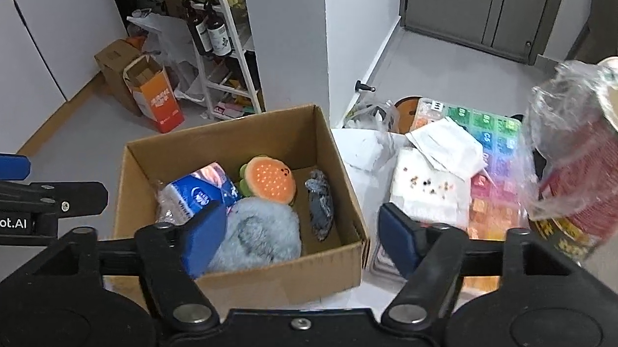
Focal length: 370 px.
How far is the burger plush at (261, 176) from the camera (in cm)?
37.6
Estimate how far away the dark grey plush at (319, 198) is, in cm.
35.9
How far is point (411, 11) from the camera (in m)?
1.818
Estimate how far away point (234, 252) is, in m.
0.281
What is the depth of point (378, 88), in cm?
156.1
